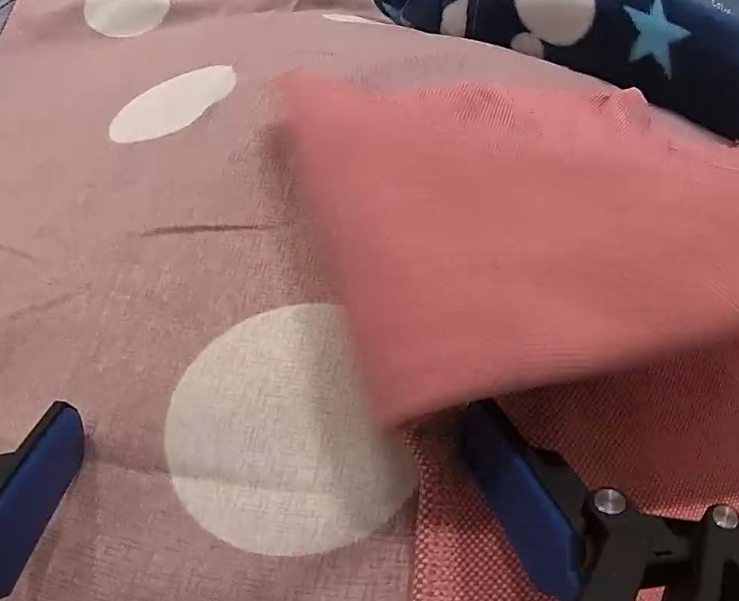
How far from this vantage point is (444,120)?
0.619 feet

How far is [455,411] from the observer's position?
0.388ft

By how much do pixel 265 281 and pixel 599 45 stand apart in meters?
0.301

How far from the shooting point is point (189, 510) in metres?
0.097

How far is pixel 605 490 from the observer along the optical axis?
3.13 inches

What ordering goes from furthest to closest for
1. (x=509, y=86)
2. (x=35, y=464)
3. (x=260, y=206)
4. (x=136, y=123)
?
(x=509, y=86)
(x=136, y=123)
(x=260, y=206)
(x=35, y=464)

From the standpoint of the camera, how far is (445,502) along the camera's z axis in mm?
105

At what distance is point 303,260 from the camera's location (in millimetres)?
146

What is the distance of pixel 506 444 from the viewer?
0.098 m

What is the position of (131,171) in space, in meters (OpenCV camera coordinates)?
(-0.095, -0.052, 0.170)

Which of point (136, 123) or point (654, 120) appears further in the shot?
point (654, 120)

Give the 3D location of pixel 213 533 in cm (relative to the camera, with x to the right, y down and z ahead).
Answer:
(-3.3, 5.3, 9.5)

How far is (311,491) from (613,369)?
3.04 inches

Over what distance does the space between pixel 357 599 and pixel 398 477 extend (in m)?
0.031

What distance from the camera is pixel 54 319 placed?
0.124 m

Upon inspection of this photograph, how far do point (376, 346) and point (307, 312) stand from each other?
0.026 meters

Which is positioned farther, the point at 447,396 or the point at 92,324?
the point at 92,324
